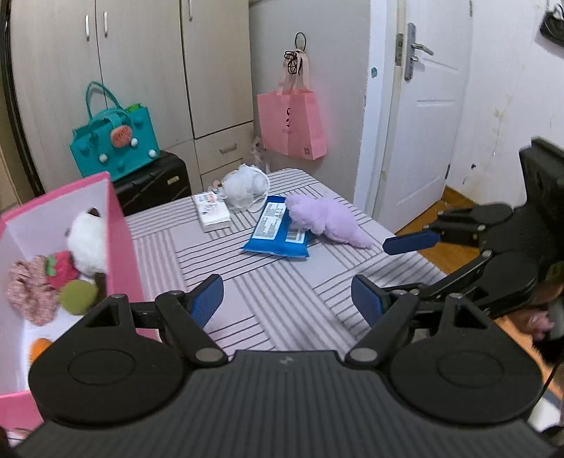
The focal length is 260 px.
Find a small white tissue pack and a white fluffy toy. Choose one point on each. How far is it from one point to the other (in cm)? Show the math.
Small white tissue pack: at (212, 211), depth ~ 37.5 cm
White fluffy toy: at (245, 185), depth ~ 39.1 cm
Gap across the image ~ 6.2 cm
Depth gap = 39.1 - 37.5 = 1.6 cm
Total distance = sqrt(gap across the image**2 + depth gap**2) = sqrt(6.2**2 + 1.6**2) = 6.4 cm
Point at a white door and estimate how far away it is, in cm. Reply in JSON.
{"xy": [423, 116], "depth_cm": 96.4}
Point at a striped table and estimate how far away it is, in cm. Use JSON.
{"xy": [268, 303], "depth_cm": 27.3}
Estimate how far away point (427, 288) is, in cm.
15.4
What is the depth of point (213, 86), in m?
1.046
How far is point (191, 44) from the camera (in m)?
0.867
